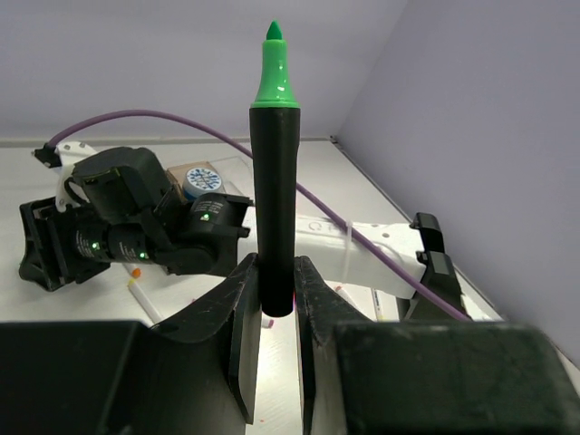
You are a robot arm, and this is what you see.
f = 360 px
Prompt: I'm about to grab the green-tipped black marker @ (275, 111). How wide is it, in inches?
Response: 0.5 inches.

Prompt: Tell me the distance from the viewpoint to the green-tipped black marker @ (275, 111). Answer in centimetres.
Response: 10.5 centimetres.

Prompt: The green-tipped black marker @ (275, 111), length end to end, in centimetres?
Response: 10.2 centimetres.

